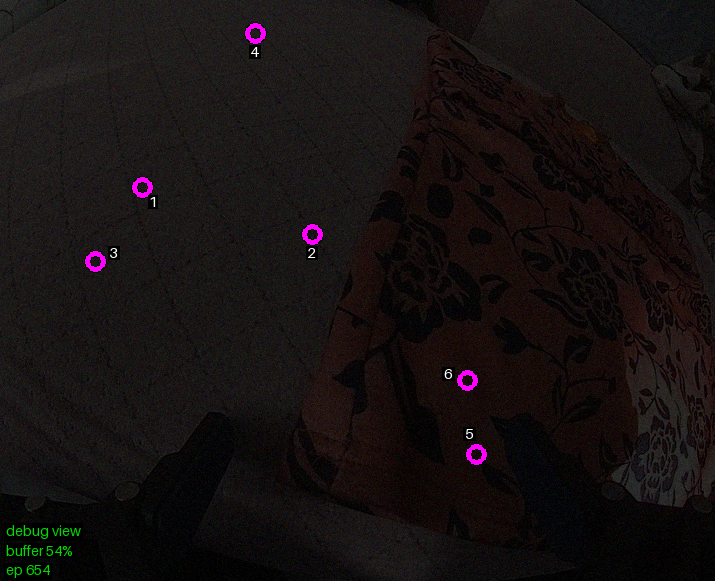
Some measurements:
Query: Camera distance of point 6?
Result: Roughly 145mm.
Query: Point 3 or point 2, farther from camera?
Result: Point 2.
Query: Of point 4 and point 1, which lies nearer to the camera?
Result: Point 1.
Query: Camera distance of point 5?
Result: Roughly 130mm.
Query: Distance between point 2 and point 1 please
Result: Roughly 84mm.
